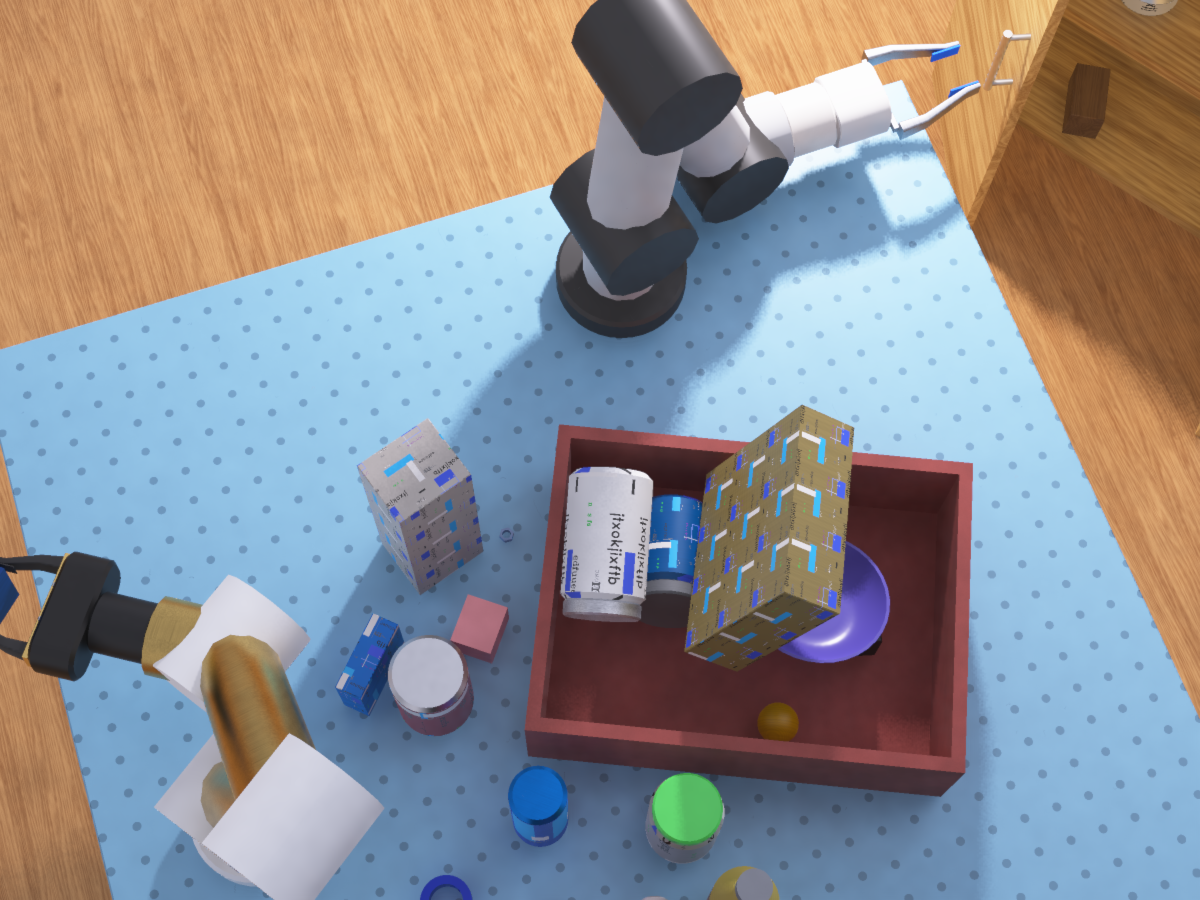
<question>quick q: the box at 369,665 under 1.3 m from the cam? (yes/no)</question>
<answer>No</answer>
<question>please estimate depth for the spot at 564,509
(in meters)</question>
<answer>~1.77 m</answer>
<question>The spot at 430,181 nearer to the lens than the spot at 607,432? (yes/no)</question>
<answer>No</answer>
